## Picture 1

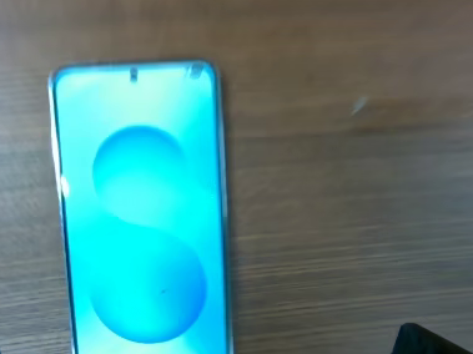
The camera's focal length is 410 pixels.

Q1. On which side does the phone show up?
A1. left

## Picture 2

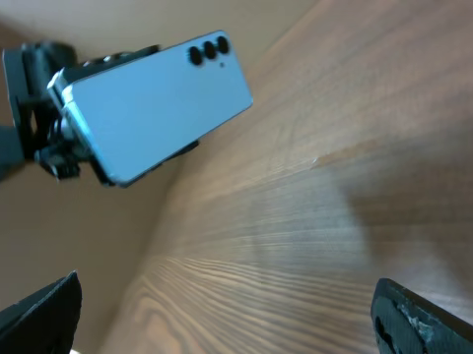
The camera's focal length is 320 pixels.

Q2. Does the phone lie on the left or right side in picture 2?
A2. left

